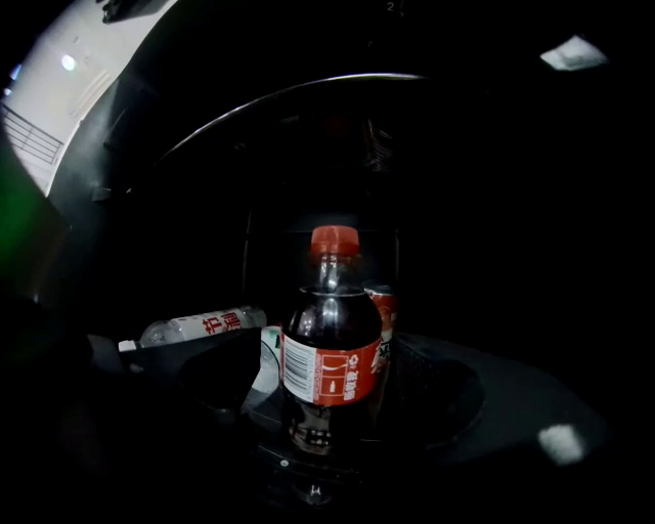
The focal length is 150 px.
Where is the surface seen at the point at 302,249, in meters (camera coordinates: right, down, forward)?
(-0.040, -0.013, 0.284)

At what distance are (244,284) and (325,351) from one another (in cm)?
27.7

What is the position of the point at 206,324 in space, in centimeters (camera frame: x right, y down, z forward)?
(-14.8, 8.7, 15.8)

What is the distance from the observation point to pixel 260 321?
0.246 m

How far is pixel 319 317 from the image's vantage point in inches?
2.81

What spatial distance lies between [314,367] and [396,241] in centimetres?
22.7

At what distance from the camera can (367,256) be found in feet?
0.813

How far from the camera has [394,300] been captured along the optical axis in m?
0.182

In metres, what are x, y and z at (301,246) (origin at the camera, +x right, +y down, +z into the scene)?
(-0.042, -0.018, 0.285)

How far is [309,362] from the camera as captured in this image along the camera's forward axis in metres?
0.069

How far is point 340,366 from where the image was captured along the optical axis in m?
0.064

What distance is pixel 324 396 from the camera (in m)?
0.076

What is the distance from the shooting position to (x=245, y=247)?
29.7cm

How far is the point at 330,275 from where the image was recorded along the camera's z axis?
8.8cm
